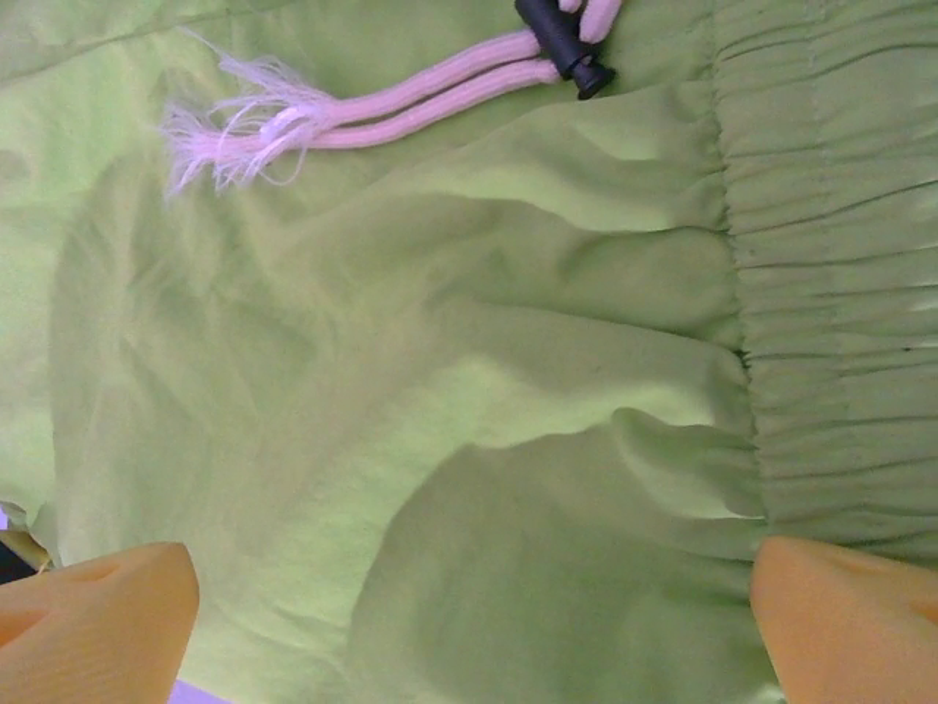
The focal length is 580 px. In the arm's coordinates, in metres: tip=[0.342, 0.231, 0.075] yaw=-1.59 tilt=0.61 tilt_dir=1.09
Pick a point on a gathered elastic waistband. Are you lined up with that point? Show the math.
Gathered elastic waistband: pixel (821, 264)
Going straight down, the gripper lands at: (551, 498)
Error right in the picture ≈ 0.043 m
Error up in the picture ≈ 0.048 m
Picture right, in the arm's axes = (cos(yaw), sin(yaw)) = (cos(-1.59), sin(-1.59)) = (-0.019, -1.000)
Picture up, in the arm's axes = (-sin(yaw), cos(yaw)) = (1.000, -0.019)
Move = error right × picture right + error up × picture up = 0.043 × (-0.019, -1.000) + 0.048 × (1.000, -0.019) = (0.047, -0.044) m
New position = tip + move = (0.342, 0.231) + (0.047, -0.044) = (0.389, 0.187) m
Length of the move = √(0.047² + (-0.044)²) = 0.064 m
Lined up (within 0.02 m)? 0.064 ≥ 0.02, so no
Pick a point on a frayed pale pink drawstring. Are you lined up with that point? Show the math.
Frayed pale pink drawstring: pixel (368, 103)
Going straight down, the gripper lands at: (551, 498)
Error right in the picture ≈ -0.053 m
Error up in the picture ≈ 0.084 m
Picture right, in the arm's axes = (cos(yaw), sin(yaw)) = (cos(-1.59), sin(-1.59)) = (-0.019, -1.000)
Picture up, in the arm's axes = (-sin(yaw), cos(yaw)) = (1.000, -0.019)
Move = error right × picture right + error up × picture up = -0.053 × (-0.019, -1.000) + 0.084 × (1.000, -0.019) = (0.085, 0.051) m
New position = tip + move = (0.342, 0.231) + (0.085, 0.051) = (0.427, 0.282) m
Length of the move = √(0.085² + 0.051²) = 0.099 m
Lined up (within 0.02 m)? 0.099 ≥ 0.02, so no
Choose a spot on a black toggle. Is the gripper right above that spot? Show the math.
Black toggle: pixel (557, 35)
Going straight down, the gripper lands at: (551, 498)
Error right in the picture ≈ -0.005 m
Error up in the picture ≈ 0.091 m
Picture right, in the arm's axes = (cos(yaw), sin(yaw)) = (cos(-1.59), sin(-1.59)) = (-0.019, -1.000)
Picture up, in the arm's axes = (-sin(yaw), cos(yaw)) = (1.000, -0.019)
Move = error right × picture right + error up × picture up = -0.005 × (-0.019, -1.000) + 0.091 × (1.000, -0.019) = (0.091, 0.003) m
New position = tip + move = (0.342, 0.231) + (0.091, 0.003) = (0.433, 0.234) m
Length of the move = √(0.091² + 0.003²) = 0.091 m
Lined up (within 0.02 m)? 0.091 ≥ 0.02, so no
